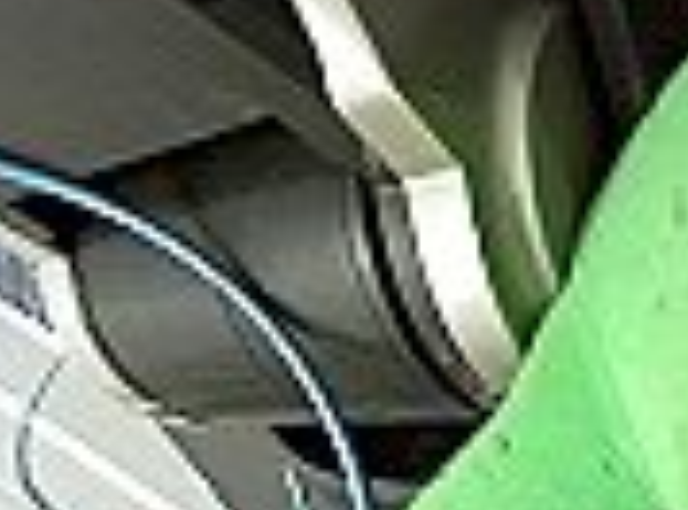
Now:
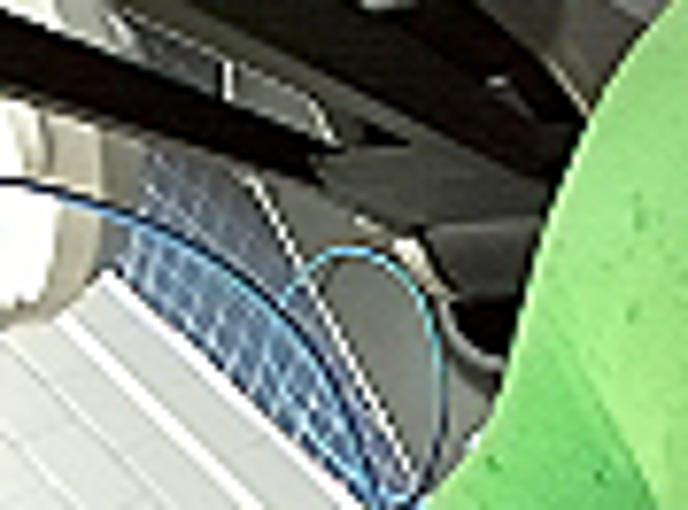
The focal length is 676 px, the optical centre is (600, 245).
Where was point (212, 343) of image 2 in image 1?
hidden
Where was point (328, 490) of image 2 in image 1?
out of view
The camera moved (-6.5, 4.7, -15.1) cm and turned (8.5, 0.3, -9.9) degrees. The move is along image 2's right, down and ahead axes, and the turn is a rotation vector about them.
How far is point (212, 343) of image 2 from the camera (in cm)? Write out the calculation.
In image 1: hidden, so can't triangulate
Depth ≈ 106.5 cm
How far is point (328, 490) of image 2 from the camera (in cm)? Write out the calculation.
In image 1: out of view, so can't triangulate
Depth ≈ 98.8 cm
